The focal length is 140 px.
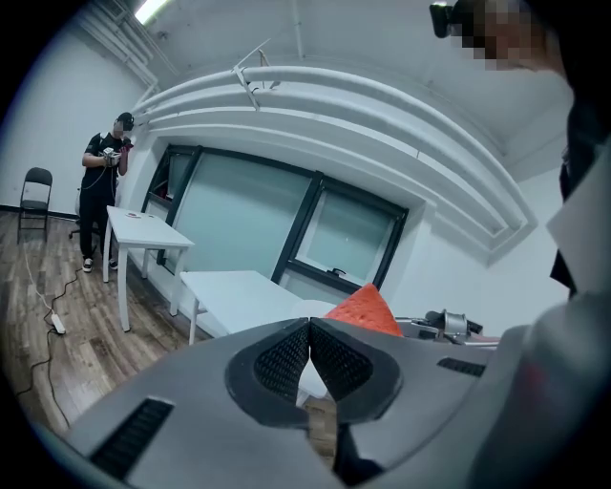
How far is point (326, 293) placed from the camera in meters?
1.303

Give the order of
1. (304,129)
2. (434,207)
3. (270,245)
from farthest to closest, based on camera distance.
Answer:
(270,245)
(304,129)
(434,207)

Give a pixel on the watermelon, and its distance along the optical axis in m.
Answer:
(367, 308), 0.155 m

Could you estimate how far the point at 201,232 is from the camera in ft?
4.777

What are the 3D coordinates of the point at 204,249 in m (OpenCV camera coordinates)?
(-1.166, 0.051, 1.449)

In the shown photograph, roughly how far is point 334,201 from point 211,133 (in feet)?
4.913

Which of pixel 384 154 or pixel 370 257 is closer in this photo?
pixel 384 154

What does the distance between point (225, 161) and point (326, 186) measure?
48.92 inches

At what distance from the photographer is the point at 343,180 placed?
4.082ft

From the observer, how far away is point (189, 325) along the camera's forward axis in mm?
1003

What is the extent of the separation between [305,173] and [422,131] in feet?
3.309

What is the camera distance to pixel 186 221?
148.8 cm

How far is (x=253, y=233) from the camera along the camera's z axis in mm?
1384

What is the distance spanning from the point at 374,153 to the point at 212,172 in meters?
1.761

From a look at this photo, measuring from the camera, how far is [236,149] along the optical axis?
52.06 inches

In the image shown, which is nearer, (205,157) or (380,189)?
(380,189)

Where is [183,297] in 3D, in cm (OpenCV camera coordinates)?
(-130.3, 55.5, 120.4)

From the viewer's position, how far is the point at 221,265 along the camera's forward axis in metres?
1.422
